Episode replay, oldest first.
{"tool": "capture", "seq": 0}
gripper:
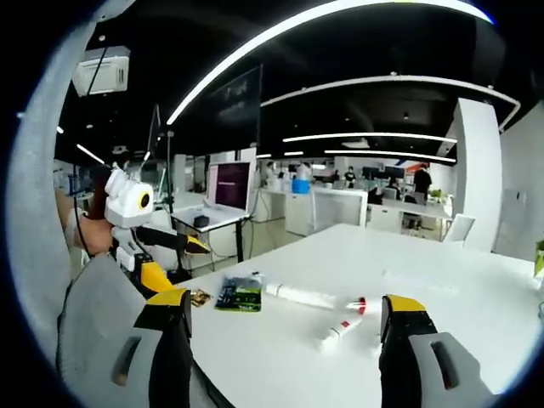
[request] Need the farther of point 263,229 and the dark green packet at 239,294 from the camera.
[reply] point 263,229
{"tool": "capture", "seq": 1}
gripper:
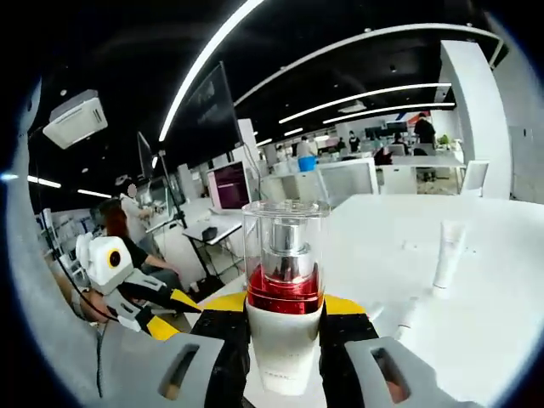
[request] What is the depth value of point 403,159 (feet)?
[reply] 7.8
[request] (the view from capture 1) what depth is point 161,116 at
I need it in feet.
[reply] 7.9
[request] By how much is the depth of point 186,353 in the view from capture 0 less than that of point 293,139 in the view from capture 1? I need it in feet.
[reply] 17.3
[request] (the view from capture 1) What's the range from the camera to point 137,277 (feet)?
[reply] 0.6
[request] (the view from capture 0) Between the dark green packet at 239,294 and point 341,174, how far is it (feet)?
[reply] 18.4
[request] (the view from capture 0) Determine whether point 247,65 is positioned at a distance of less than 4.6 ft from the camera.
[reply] No
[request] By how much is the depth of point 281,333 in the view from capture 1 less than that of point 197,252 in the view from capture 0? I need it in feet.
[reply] 0.7
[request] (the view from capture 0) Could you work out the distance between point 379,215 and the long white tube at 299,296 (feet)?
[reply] 6.9
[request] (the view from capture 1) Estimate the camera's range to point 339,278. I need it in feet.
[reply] 1.5
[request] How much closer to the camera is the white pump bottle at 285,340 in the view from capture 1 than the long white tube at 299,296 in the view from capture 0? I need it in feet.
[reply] 1.1
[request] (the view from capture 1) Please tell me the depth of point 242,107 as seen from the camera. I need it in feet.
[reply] 12.5
